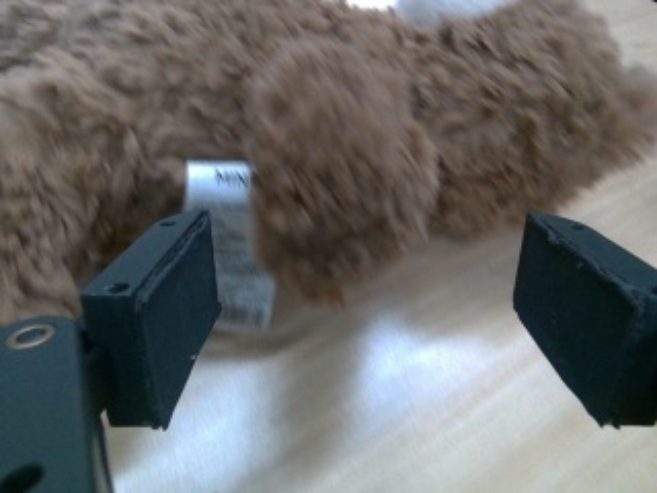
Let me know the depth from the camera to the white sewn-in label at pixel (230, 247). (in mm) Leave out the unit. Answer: 162
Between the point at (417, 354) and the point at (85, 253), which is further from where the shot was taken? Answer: point at (417, 354)
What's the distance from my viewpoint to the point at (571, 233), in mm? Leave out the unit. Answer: 88
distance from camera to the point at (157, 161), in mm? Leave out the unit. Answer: 151
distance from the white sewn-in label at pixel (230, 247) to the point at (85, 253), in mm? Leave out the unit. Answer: 47
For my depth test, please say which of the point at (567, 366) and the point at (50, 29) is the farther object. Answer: point at (50, 29)
